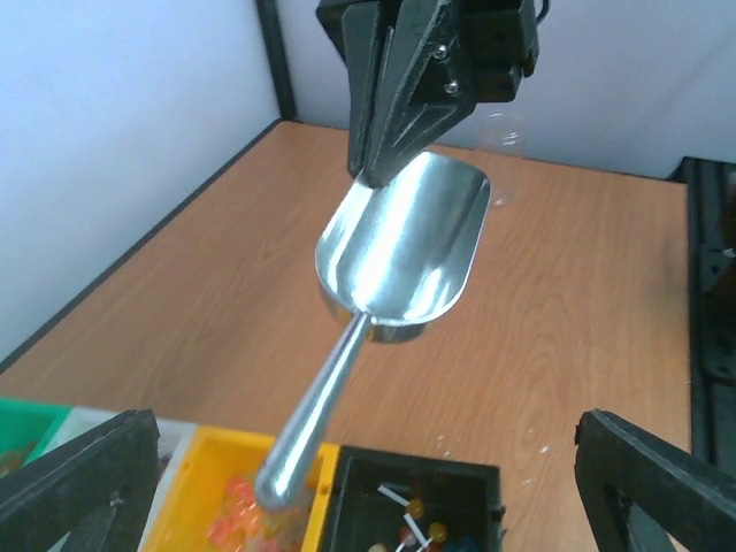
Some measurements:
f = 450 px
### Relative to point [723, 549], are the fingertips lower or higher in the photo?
Higher.

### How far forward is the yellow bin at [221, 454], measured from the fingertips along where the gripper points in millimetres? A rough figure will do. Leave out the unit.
205

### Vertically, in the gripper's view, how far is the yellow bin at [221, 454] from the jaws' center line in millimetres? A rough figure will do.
down by 219

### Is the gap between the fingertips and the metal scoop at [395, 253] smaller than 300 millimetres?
Yes.

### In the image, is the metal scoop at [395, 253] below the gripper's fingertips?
No.

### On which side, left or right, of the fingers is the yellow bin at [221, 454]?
left

